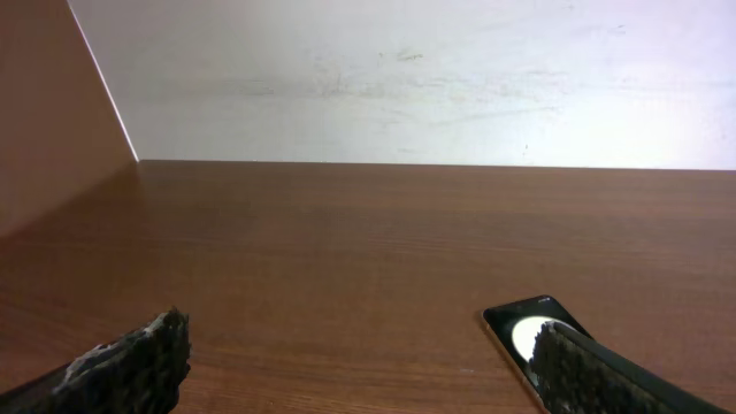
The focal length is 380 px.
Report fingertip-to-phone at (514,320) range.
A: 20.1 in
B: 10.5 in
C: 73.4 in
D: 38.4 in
B: 10.5 in
